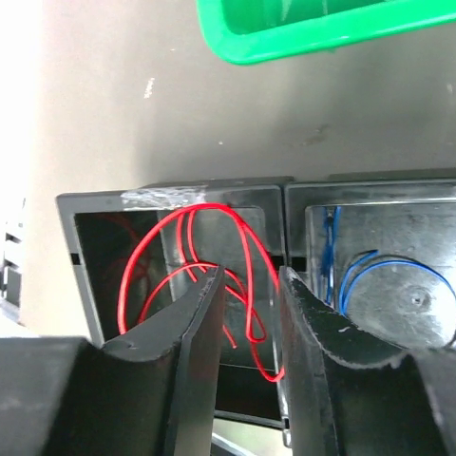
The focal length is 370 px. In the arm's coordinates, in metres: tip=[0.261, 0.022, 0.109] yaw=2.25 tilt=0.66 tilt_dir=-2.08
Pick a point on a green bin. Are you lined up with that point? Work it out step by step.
Green bin: at (295, 30)
Spot straight below the gripper: (261, 261)
Offset right in the image ≈ 0.011 m
Offset up in the image ≈ 0.095 m
Image right, in the arm's axes = (cos(yaw), sin(yaw)) = (cos(2.25), sin(2.25)) = (-0.628, 0.778)
Image up, in the arm's axes = (-sin(yaw), cos(yaw)) = (-0.778, -0.628)
Move = offset right · image right + offset up · image up = 0.011 · (-0.628, 0.778) + 0.095 · (-0.778, -0.628) = (-0.081, -0.051) m
New position = tip + move = (0.261, 0.022) + (-0.081, -0.051) = (0.180, -0.029) m
Distance to move = √((-0.081)² + (-0.051)²) = 0.096 m
Lined up (within 0.02 m)? 0.096 ≥ 0.02, so no
